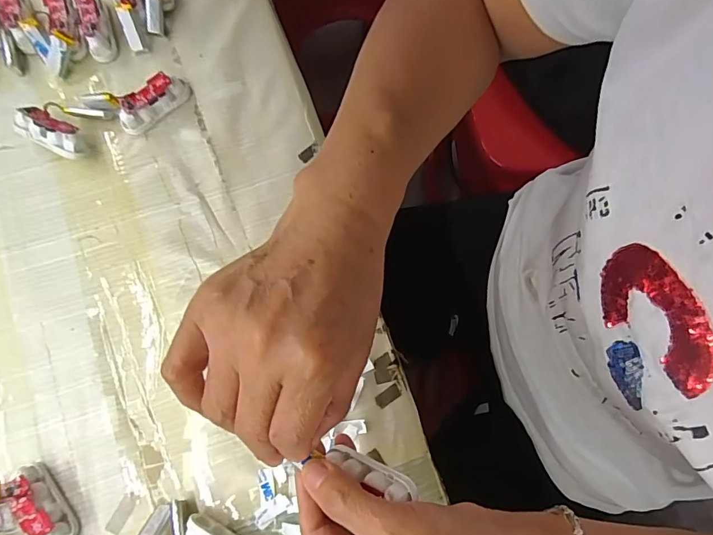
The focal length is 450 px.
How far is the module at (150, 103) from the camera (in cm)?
36.9
